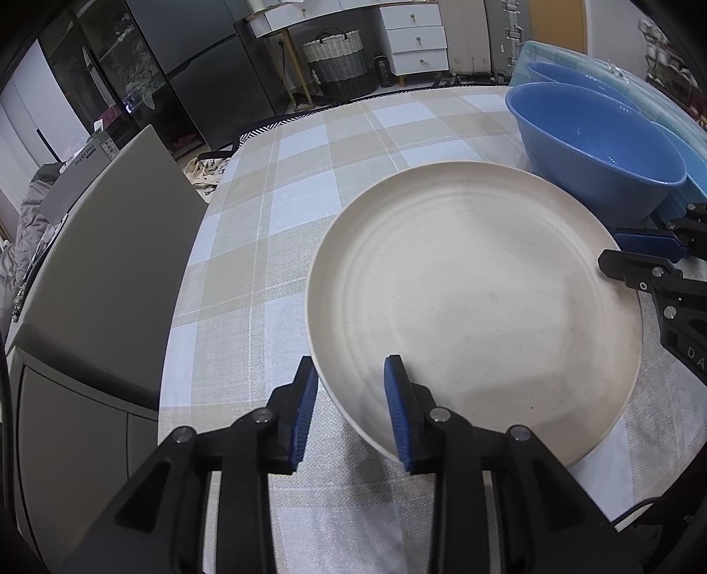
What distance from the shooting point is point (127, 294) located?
10.92 inches

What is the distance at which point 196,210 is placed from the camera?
492mm

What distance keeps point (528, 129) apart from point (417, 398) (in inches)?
6.95

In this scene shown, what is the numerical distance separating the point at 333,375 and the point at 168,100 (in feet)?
6.363

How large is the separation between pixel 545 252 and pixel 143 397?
459 millimetres

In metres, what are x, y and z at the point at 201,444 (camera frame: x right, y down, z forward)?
(-0.046, 0.046, 0.064)

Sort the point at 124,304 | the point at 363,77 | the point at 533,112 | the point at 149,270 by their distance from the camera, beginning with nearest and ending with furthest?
the point at 533,112
the point at 124,304
the point at 149,270
the point at 363,77

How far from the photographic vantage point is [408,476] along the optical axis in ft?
0.391

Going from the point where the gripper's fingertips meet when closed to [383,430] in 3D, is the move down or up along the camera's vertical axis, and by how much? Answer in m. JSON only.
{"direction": "down", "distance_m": 0.027}

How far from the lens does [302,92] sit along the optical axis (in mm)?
1419

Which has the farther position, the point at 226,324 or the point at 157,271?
the point at 157,271

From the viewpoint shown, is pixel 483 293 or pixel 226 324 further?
pixel 226 324

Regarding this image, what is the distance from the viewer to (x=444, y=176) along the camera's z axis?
173 mm

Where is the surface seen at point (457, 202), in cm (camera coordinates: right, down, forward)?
(7.4, -6.3, 17.2)

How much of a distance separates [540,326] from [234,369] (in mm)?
203

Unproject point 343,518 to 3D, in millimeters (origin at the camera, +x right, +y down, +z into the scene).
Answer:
(-4, 126, 113)

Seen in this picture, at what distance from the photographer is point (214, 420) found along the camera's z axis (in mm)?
162

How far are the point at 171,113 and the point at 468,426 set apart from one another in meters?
2.013

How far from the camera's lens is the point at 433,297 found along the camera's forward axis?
0.152 meters

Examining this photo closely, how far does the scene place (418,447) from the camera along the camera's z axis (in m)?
0.067

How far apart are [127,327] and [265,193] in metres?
0.255

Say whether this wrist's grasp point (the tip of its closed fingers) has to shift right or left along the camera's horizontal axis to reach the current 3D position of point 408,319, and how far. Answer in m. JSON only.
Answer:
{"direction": "right", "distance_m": 0.032}

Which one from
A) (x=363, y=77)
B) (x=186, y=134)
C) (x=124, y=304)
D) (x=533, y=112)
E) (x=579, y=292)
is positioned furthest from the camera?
(x=186, y=134)

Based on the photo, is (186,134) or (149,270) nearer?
(149,270)

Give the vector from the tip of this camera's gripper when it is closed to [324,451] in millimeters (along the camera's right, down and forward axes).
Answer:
(-15, 57, 7)

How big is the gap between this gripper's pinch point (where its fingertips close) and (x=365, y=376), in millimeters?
10

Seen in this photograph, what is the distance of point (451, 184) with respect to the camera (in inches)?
6.84
